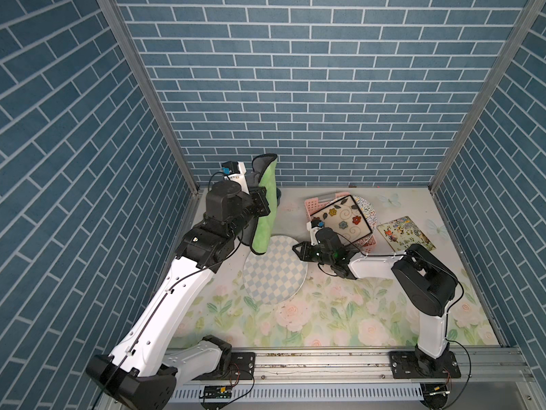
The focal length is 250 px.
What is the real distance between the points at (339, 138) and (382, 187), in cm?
38.0
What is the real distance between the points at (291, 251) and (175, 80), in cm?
74.7
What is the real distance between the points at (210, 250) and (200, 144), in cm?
77.3
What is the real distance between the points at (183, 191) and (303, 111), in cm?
67.6
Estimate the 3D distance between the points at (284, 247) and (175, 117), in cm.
66.7
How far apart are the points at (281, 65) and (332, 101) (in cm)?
21.9
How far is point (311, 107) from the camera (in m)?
0.959
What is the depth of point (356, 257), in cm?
70.3
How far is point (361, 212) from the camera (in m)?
1.012
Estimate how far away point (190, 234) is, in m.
0.476
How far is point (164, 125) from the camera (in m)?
0.983
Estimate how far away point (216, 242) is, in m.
0.464
